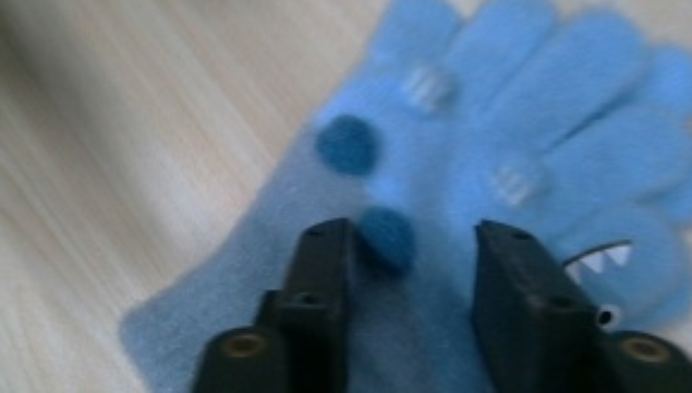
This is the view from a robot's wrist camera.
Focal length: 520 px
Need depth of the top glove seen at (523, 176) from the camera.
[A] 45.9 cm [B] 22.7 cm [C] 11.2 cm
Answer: C
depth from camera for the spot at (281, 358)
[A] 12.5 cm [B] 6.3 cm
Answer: B
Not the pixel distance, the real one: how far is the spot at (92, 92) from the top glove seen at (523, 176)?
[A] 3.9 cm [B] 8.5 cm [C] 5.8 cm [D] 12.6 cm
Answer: D
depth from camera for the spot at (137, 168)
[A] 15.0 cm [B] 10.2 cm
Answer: A
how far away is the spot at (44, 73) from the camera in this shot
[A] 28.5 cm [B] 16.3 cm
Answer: B
